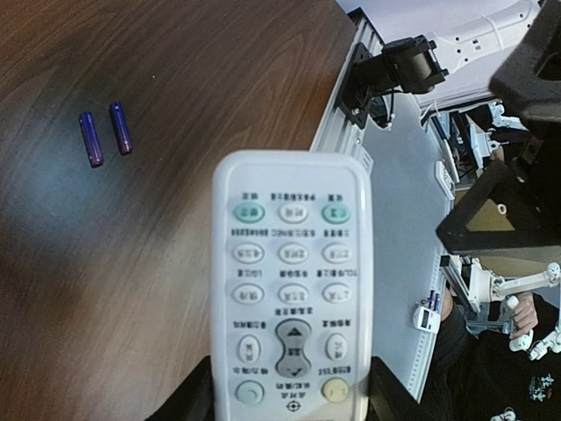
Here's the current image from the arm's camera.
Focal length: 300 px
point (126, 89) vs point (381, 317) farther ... Point (381, 317)
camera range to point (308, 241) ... 81 mm
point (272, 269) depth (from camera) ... 79 mm
